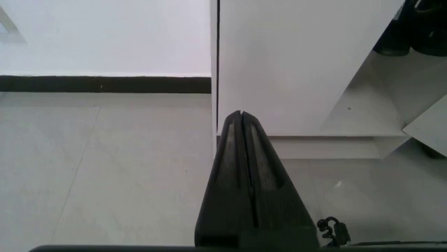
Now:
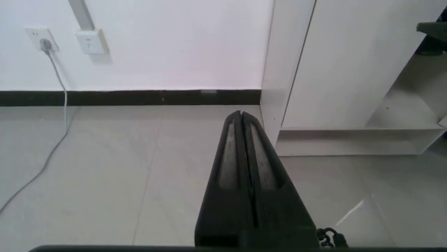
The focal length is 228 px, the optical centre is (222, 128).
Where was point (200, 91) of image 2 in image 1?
[143, 78]
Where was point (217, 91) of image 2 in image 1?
[163, 78]
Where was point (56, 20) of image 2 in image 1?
out of view
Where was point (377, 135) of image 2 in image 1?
[338, 136]
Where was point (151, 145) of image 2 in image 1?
[81, 141]
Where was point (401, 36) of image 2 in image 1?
[348, 29]
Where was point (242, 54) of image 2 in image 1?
[183, 37]
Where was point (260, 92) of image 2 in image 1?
[211, 80]
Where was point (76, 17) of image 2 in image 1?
out of view
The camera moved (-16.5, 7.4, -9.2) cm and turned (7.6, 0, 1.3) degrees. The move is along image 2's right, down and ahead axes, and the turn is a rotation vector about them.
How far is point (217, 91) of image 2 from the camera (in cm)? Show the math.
In image 1: (163, 78)
Lens distortion: small
Without the rotation = (163, 78) rotated by (-7.6, 0, -1.3) degrees = (163, 110)
Parallax in x = 163 - 217 = -54 px
Pixels from centre = 163 - 222 = -59 px
Depth = (focal length * move right - pixels from centre * move ahead) / parallax = (228 * (-16.5) - (-59) * (-9.2)) / (-54) = (-3762 - 542.8) / (-54) = -4304.8 / (-54) = 79.7 cm
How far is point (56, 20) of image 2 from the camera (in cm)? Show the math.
In image 1: out of view, so can't triangulate
Depth ~ 60.6 cm
